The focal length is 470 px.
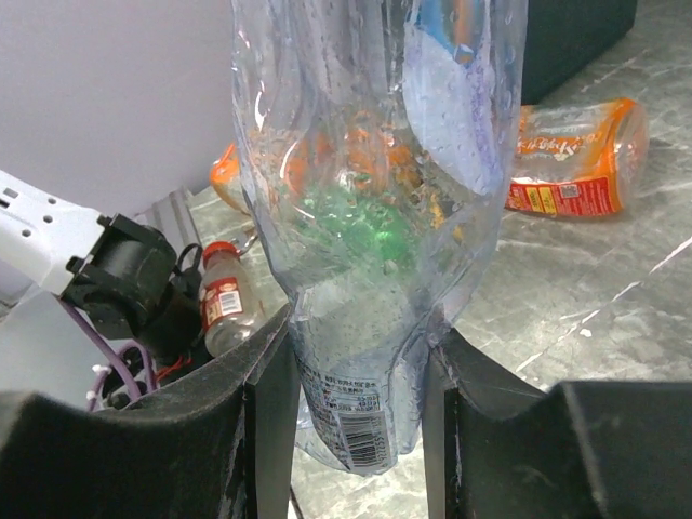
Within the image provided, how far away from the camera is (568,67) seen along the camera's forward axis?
0.530 metres

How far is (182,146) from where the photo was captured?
689 millimetres

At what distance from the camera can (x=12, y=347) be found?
63.0 cm

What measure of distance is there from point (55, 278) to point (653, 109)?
0.585 m

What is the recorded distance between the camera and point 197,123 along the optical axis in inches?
26.73

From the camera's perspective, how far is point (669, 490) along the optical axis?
2.8cm

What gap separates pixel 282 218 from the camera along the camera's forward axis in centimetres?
9.6

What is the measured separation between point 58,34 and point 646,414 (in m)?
0.685

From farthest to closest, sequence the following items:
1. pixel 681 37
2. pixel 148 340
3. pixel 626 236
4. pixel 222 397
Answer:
1. pixel 681 37
2. pixel 148 340
3. pixel 626 236
4. pixel 222 397

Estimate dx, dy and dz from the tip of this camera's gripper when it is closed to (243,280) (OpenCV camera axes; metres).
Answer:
(-0.109, 0.003, 0.337)

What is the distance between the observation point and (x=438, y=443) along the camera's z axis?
3.52 inches

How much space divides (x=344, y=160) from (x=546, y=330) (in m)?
0.328

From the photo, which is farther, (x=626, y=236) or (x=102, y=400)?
(x=102, y=400)

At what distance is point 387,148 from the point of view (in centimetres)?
8.5

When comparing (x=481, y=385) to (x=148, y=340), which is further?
(x=148, y=340)

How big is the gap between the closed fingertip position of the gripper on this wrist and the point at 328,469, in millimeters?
258

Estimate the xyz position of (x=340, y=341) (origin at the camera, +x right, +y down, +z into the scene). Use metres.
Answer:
(-0.001, 0.018, 0.105)

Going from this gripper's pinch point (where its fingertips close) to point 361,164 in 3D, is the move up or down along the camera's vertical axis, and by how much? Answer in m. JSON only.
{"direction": "up", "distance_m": 0.036}

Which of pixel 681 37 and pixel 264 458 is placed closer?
pixel 264 458

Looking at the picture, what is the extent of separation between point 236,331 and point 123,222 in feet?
0.441

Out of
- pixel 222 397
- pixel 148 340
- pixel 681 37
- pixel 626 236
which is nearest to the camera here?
pixel 222 397

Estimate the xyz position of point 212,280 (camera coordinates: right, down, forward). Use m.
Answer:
(-0.133, 0.021, 0.482)

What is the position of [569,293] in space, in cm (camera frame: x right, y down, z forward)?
(18.5, 2.8, 37.5)

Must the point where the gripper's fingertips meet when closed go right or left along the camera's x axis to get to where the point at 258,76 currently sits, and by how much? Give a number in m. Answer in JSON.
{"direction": "left", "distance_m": 0.023}

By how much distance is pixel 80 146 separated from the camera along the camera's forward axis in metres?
0.637

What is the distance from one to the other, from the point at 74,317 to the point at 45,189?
12.02 inches
